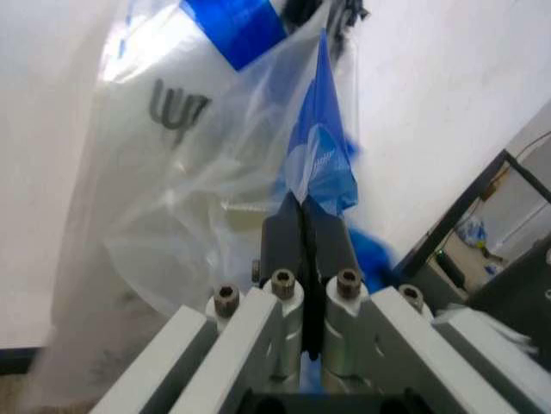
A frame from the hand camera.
The depth of the surface at (241, 380) is 6 cm.
The image puts the surface at (386, 382) at a depth of 7 cm.
In the depth comparison of the surface at (172, 340) and the surface at (122, 176), the closer one is the surface at (172, 340).
